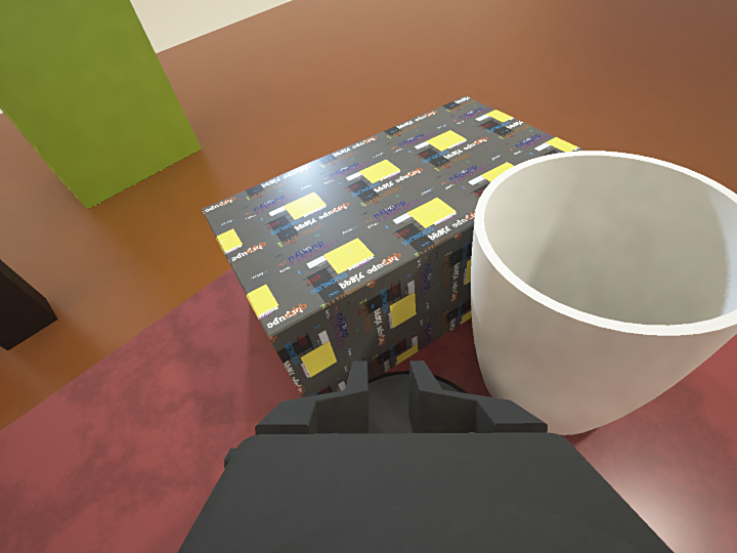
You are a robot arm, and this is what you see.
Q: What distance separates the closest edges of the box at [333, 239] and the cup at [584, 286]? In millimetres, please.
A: 5
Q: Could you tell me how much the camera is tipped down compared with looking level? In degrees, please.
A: 48
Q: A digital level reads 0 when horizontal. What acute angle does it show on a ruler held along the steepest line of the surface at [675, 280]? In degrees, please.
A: 86
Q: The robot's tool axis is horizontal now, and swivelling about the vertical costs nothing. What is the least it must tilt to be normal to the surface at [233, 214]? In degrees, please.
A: 90
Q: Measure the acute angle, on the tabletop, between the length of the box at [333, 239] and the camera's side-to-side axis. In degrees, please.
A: 32
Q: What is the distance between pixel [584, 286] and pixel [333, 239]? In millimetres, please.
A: 146
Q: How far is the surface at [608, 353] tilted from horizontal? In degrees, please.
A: 89
